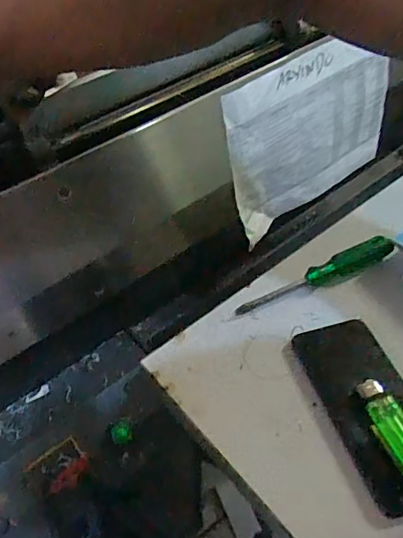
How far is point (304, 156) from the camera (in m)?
0.609
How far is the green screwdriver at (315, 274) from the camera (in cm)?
49.3
